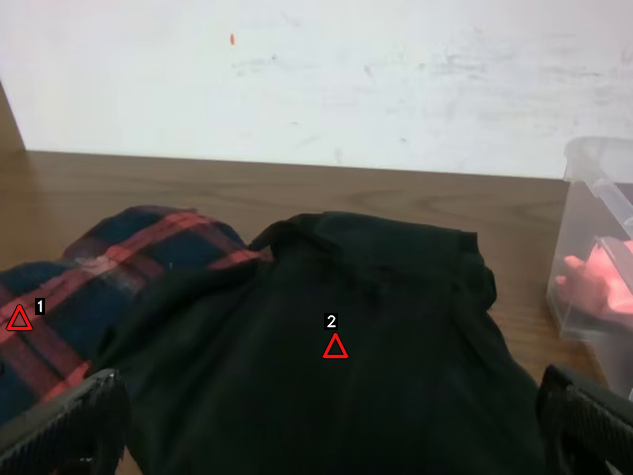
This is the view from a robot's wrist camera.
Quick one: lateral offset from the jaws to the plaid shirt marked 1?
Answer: left 0.194 m
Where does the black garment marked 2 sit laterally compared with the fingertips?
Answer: right 0.008 m
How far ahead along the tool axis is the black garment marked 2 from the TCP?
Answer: 0.144 m
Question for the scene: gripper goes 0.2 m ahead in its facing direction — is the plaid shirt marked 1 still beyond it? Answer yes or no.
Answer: no
